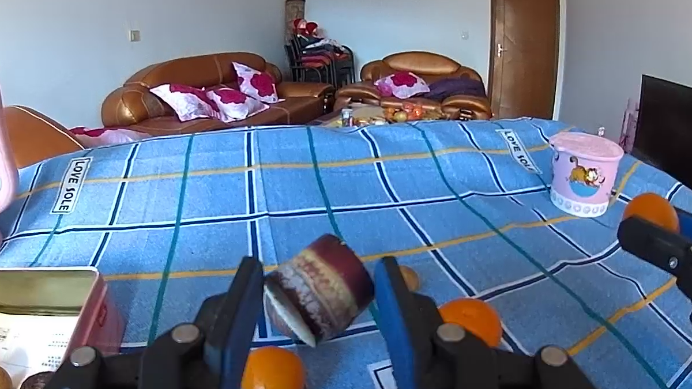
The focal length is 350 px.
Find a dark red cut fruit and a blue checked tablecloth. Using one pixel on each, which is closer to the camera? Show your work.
Dark red cut fruit: at (323, 293), depth ≈ 11.2 cm
Blue checked tablecloth: at (224, 197), depth ≈ 37.1 cm
Compare the depths: 11.2 < 37.1
Answer: dark red cut fruit
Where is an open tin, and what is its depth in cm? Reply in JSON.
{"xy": [39, 279], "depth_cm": 19.3}
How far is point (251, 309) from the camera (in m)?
0.099
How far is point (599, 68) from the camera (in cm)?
266.4
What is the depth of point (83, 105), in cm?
207.3
